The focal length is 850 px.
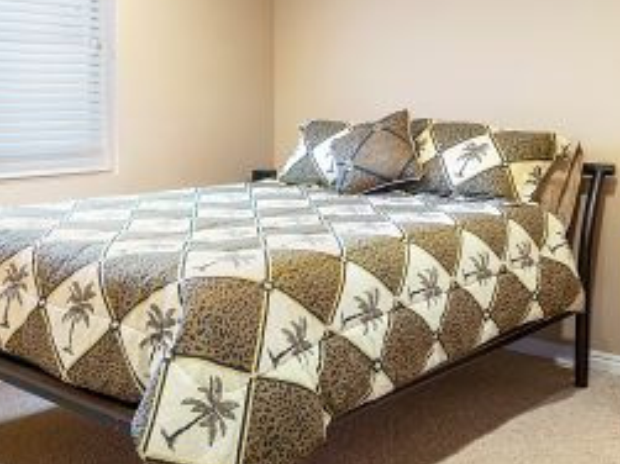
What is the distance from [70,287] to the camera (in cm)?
224

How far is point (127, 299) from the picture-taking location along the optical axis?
2106 millimetres

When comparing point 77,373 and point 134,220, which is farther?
point 134,220

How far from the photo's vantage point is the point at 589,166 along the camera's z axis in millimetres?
3703

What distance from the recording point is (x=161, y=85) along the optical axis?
162 inches

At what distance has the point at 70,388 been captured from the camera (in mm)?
2242

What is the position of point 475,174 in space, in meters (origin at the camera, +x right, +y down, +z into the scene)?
(0.66, -0.25, 3.56)

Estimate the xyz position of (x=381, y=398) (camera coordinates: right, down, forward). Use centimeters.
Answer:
(18, 44, 240)

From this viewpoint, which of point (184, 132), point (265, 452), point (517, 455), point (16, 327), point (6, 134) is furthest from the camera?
point (184, 132)

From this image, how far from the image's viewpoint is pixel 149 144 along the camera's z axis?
4.10 m

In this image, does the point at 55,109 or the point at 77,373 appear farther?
the point at 55,109

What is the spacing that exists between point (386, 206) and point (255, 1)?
1.85 meters

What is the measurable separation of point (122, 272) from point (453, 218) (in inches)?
50.1

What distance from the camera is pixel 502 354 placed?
4000 mm

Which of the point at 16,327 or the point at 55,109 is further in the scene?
the point at 55,109

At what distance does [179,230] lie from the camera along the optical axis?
8.50 feet

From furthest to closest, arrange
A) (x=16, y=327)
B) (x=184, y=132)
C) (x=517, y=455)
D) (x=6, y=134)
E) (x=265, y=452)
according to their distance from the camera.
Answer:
(x=184, y=132)
(x=6, y=134)
(x=517, y=455)
(x=16, y=327)
(x=265, y=452)

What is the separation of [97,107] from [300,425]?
235 centimetres

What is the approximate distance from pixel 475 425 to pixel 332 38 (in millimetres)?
2211

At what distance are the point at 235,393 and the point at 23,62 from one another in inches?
89.0

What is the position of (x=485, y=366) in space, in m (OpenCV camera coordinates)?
(0.73, 0.56, 3.83)

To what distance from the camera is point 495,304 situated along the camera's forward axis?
2.93 meters

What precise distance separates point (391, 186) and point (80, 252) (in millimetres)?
1748
